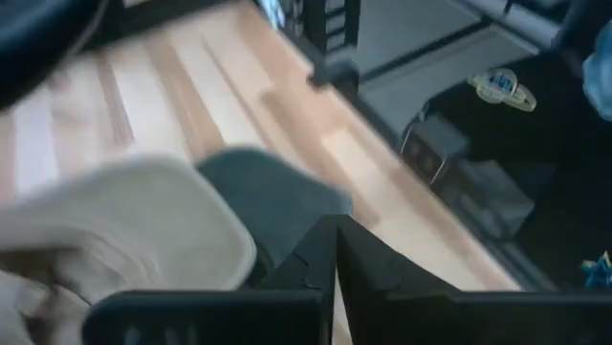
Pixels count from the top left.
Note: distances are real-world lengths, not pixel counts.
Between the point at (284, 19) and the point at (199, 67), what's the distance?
14.8 cm
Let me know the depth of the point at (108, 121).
38.4 cm
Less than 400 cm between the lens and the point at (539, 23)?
Yes
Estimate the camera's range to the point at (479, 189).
26.0 cm
